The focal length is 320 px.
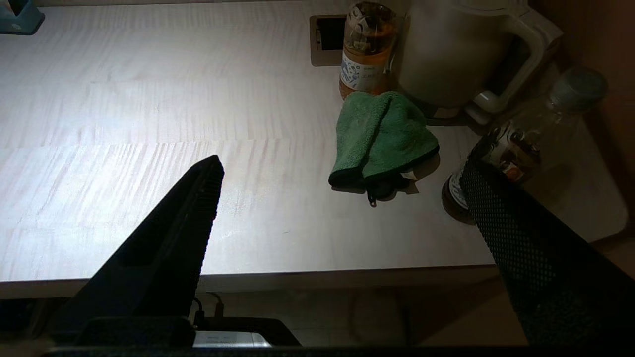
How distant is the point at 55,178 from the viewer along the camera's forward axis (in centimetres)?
46.1

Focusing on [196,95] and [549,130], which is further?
[196,95]

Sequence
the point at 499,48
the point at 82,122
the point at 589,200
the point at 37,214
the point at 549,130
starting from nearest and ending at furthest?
the point at 549,130 → the point at 589,200 → the point at 499,48 → the point at 37,214 → the point at 82,122

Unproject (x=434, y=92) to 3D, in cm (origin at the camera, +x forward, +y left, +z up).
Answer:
(43.9, -16.3, 12.2)

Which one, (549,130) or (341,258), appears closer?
(549,130)

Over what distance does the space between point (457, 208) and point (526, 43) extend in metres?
0.209

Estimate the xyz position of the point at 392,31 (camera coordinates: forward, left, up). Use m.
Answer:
(0.409, -0.098, 0.193)

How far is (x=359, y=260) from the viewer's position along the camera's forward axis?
40.7 centimetres

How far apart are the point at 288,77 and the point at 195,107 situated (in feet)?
0.532

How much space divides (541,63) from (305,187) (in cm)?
31.3

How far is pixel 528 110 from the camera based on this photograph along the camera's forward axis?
0.271m

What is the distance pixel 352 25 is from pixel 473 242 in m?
0.322

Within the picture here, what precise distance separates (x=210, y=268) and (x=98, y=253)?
15.0 cm

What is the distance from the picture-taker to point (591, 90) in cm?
22.8

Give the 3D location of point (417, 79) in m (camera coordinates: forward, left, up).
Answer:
(0.440, -0.139, 0.141)

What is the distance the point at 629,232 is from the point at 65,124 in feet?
2.415

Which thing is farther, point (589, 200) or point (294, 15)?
point (294, 15)

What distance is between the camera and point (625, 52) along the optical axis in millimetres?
289

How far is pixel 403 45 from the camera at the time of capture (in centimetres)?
43.4

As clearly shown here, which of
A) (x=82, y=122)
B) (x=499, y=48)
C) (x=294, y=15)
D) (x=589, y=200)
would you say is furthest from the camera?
(x=294, y=15)

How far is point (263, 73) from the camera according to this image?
1.808 ft

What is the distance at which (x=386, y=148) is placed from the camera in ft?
1.361

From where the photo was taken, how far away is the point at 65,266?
406 mm
